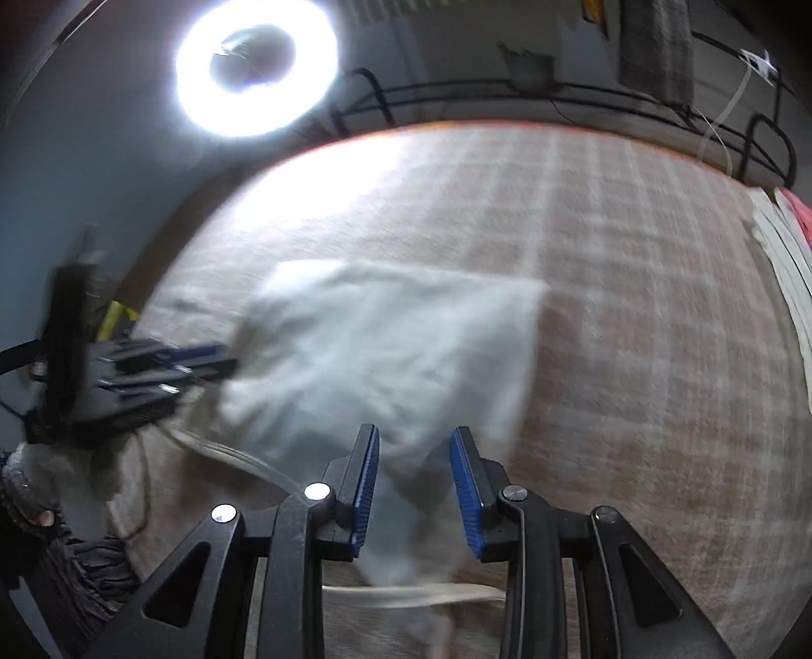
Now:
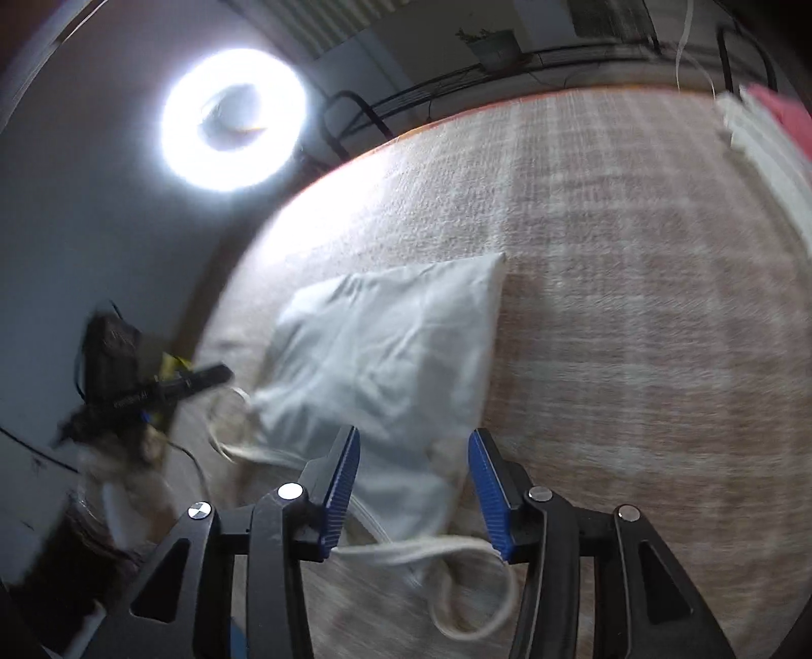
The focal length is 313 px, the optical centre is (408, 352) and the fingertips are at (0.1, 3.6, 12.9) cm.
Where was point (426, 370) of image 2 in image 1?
[455, 397]
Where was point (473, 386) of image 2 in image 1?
[507, 424]
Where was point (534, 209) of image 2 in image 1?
[573, 246]
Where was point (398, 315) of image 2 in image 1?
[423, 323]
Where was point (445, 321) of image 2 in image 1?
[485, 345]
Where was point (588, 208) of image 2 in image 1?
[627, 261]
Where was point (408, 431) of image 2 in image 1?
[425, 465]
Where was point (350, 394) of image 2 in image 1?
[354, 407]
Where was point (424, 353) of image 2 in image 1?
[456, 376]
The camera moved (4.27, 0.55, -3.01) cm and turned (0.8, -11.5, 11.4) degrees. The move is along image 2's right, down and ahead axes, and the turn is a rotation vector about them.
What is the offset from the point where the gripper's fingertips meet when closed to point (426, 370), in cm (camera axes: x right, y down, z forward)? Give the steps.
In image 1: (455, 397)
Lens distortion: small
With the camera's turn undone = (455, 397) rotated by (-0.8, 11.5, -11.4) degrees = (531, 387)
Shift in x = 531 - 426 = 105 px
Pixels from centre = 531 - 408 = 123 px
Depth = (focal length * move right - pixels from centre * move ahead) / shift = (313 * 4.27 - 123 * (-3.01)) / 105 = (1336.51 - (-370.23)) / 105 = 1706.74 / 105 = 16.3 cm
Right of the camera = (x - centre x) * depth / focal length = (426 - 408) * 16.3 / 313 = 0.9 cm
Down from the camera = (y - centre y) * depth / focal length = (370 - 352) * 16.3 / 313 = 0.9 cm
Offset = (right, down, depth) - fingertips = (0.9, 0.9, 16.3) - (0.1, 3.6, 12.9) = (0.8, -2.7, 3.4) cm
Is that point where the fingertips would close? no
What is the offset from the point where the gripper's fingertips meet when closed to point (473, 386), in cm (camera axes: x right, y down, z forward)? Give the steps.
In image 1: (507, 424)
Lens distortion: small
With the camera's turn undone = (507, 424) rotated by (-0.8, 11.5, -11.4) degrees = (597, 406)
Shift in x = 597 - 473 = 124 px
Pixels from centre = 597 - 408 = 189 px
Depth = (focal length * move right - pixels from centre * move ahead) / shift = (313 * 4.27 - 189 * (-3.01)) / 124 = (1336.51 - (-568.89)) / 124 = 1905.4 / 124 = 15.4 cm
Right of the camera = (x - centre x) * depth / focal length = (473 - 408) * 15.4 / 313 = 3.2 cm
Down from the camera = (y - centre y) * depth / focal length = (386 - 352) * 15.4 / 313 = 1.7 cm
Offset = (right, down, depth) - fingertips = (3.2, 1.7, 15.4) - (0.1, 3.6, 12.9) = (3.1, -1.9, 2.5) cm
Is that point where the fingertips would close? no
